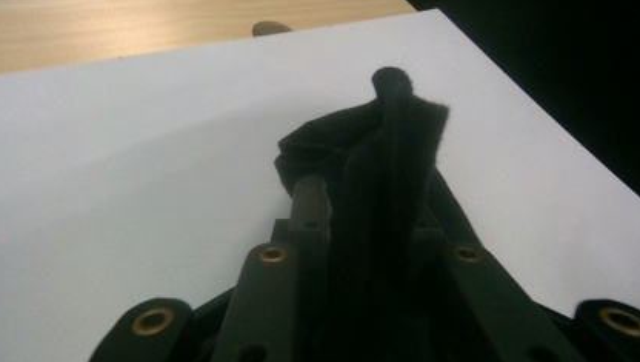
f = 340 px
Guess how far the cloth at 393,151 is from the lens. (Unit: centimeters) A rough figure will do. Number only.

8

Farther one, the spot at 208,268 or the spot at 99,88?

spot at 99,88

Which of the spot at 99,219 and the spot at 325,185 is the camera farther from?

spot at 99,219

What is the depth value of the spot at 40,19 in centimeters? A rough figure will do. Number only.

26

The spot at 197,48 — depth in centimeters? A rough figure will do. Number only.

27

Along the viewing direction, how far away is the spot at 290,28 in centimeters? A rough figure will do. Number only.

36

